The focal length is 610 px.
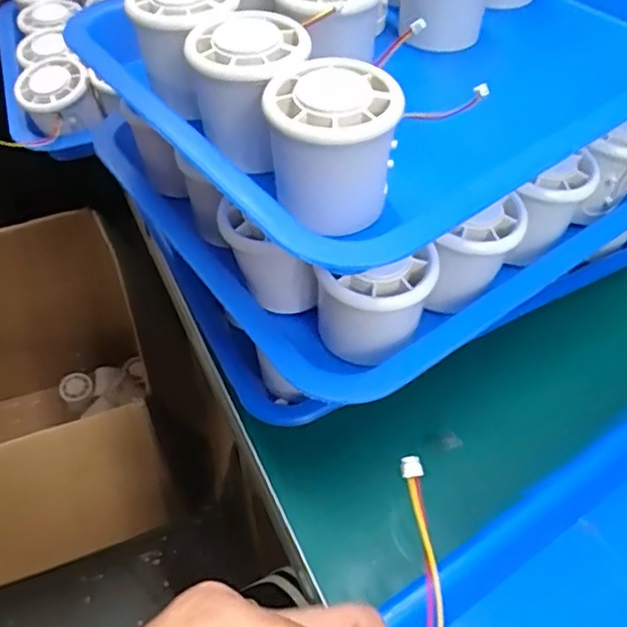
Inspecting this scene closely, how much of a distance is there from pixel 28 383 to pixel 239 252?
3.377 feet

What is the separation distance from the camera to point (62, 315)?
107.7 centimetres

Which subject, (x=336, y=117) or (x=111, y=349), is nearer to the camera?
(x=336, y=117)

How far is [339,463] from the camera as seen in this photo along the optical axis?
348 mm

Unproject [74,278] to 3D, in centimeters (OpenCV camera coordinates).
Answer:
(-39.3, -5.8, 100.9)

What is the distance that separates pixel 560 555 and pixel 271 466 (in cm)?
15.9

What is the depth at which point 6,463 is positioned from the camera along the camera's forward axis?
2.251ft

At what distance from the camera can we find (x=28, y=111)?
1.535 feet

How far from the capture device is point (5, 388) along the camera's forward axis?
116.1 centimetres

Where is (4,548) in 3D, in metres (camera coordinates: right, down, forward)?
(-0.357, 0.271, 0.708)

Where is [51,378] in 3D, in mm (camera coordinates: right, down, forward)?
(-505, 125, 1183)

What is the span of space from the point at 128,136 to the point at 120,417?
408 millimetres

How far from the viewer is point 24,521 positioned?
2.331ft

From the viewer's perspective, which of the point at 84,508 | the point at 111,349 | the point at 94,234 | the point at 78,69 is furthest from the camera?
the point at 111,349

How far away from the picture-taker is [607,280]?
16.13 inches

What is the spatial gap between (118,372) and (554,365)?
2.982ft

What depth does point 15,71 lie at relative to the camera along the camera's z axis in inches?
19.66

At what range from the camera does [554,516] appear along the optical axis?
31.0 cm

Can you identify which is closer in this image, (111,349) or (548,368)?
(548,368)

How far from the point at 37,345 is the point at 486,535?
1.011 metres

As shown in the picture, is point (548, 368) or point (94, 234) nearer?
point (548, 368)

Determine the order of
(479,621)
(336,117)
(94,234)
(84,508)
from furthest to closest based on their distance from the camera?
(94,234) → (84,508) → (479,621) → (336,117)

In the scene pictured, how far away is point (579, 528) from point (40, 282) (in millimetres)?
908
